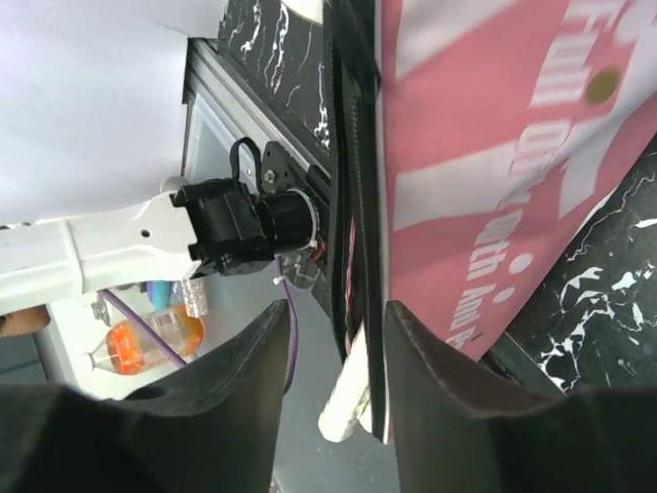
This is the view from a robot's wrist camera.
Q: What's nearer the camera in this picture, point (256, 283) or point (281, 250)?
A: point (281, 250)
